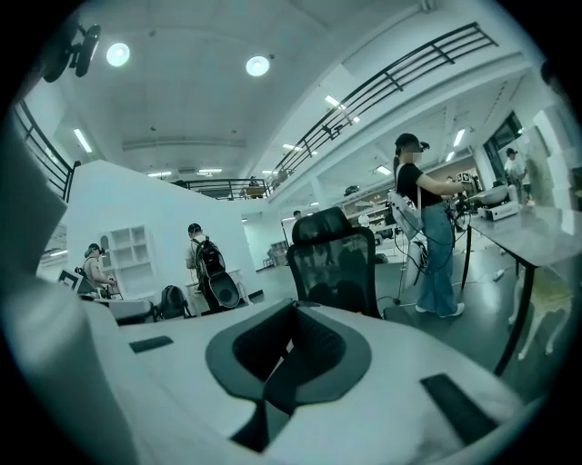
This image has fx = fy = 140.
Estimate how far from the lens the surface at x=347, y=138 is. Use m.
Roughly 2.297 m.
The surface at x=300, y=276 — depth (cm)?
About 79.2 cm.
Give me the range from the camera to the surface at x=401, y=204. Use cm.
It's roughly 83.4 cm from the lens.
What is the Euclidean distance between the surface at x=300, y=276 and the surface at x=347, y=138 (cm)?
It comes to 276.2 cm.
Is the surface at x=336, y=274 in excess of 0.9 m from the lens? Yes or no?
no
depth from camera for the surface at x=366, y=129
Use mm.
Roughly 2014 mm.
